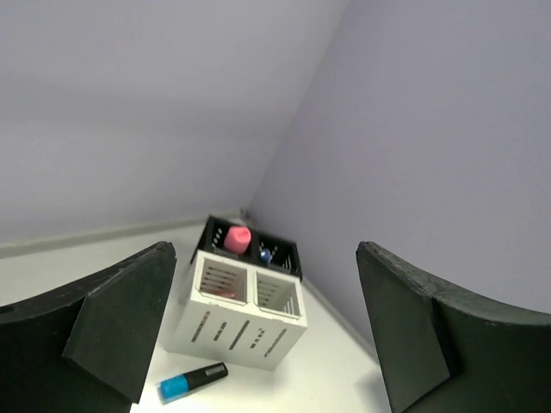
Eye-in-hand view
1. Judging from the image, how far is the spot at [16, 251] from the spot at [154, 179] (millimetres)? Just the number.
263
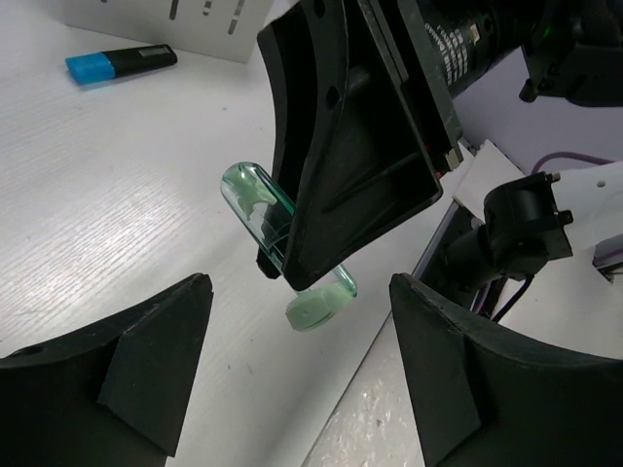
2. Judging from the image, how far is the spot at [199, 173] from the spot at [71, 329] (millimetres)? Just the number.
172
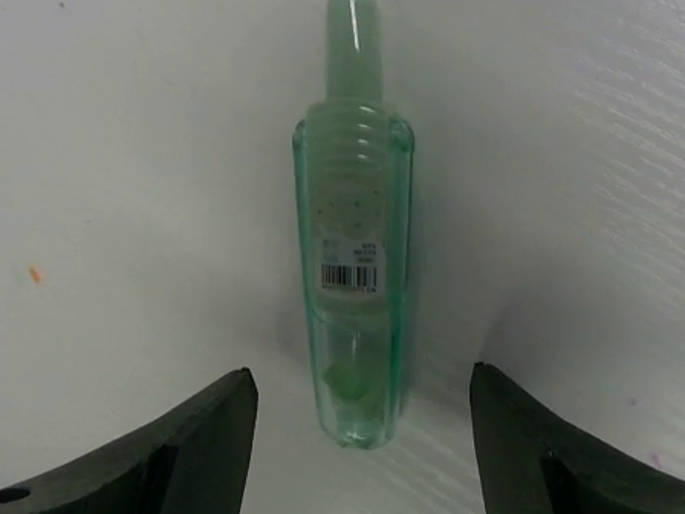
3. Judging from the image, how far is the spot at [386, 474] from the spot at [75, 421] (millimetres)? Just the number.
109
